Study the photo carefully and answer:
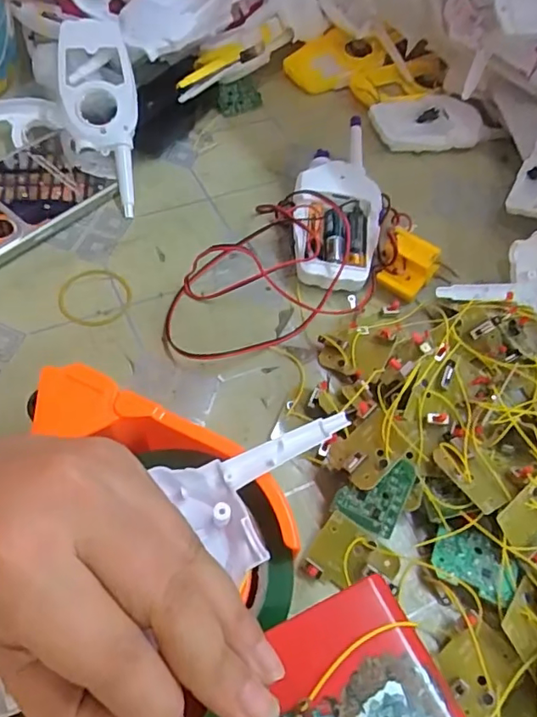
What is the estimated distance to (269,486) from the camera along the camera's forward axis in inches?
8.96

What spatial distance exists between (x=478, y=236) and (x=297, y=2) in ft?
0.910

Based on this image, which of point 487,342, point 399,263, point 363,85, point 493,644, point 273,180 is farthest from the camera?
point 363,85

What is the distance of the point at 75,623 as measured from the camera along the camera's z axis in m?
0.132

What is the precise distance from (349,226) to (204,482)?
9.19 inches

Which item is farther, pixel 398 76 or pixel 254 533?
pixel 398 76

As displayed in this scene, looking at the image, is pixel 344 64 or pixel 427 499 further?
pixel 344 64

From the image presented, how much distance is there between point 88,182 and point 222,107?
146 millimetres

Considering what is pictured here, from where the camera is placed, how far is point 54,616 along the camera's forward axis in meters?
0.131

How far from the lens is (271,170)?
1.522 feet

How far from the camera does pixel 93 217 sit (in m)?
0.419

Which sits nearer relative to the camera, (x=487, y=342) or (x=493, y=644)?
(x=493, y=644)

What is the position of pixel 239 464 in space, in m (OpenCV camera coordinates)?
(-0.012, 0.044, 0.229)

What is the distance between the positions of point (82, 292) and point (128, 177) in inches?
4.27

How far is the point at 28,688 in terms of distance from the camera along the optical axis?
0.147 m

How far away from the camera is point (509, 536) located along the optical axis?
0.276 meters

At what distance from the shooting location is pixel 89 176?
0.444 metres

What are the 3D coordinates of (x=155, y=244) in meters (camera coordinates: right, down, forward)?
(-0.084, -0.085, 0.407)

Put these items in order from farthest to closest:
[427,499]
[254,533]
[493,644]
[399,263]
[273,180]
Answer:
[273,180], [399,263], [427,499], [493,644], [254,533]

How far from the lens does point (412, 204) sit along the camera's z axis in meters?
0.457

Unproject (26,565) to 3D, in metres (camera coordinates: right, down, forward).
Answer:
(-0.059, 0.051, 0.132)

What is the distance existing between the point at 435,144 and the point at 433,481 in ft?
1.063

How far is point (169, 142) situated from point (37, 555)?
41.4 cm
